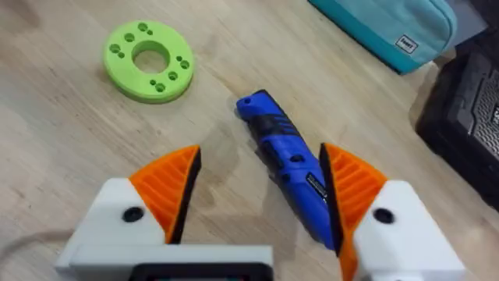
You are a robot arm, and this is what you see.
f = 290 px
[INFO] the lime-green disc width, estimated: 8.7 cm
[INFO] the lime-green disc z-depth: 29.7 cm
